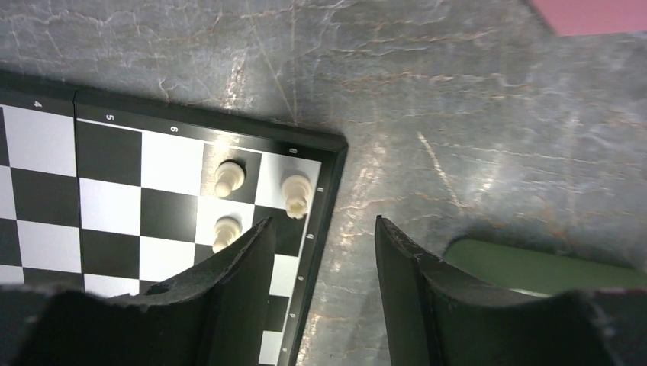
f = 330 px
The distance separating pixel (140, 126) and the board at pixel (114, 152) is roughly 0.8 in.
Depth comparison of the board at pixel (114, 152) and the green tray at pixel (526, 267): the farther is the green tray.
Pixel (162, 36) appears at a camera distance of 6.7 in.
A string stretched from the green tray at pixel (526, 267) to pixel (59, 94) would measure 11.2 in.
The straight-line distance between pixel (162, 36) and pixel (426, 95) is 5.9 in.
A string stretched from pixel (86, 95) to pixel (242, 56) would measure 3.2 in.
